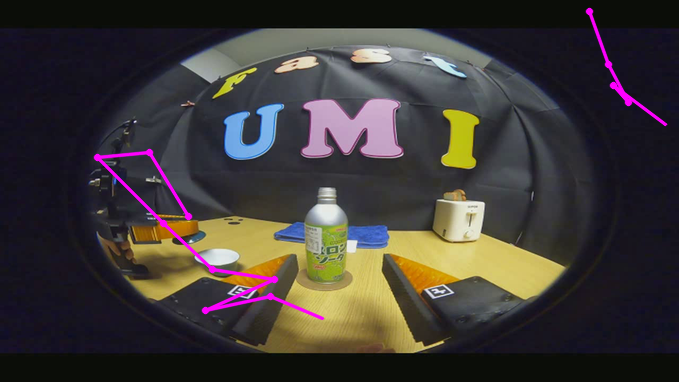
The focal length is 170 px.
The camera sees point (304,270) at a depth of 310 millimeters.
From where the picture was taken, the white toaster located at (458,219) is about 401 millimeters away.
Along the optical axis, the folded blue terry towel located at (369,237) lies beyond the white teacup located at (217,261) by 233 millimeters.
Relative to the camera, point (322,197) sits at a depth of 248 millimeters.
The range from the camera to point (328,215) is 240 millimeters.
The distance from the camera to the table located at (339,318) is 169 millimeters.
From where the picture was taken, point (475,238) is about 382 millimeters away.
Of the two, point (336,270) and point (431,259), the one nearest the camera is point (336,270).
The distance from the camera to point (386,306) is 191 millimeters.
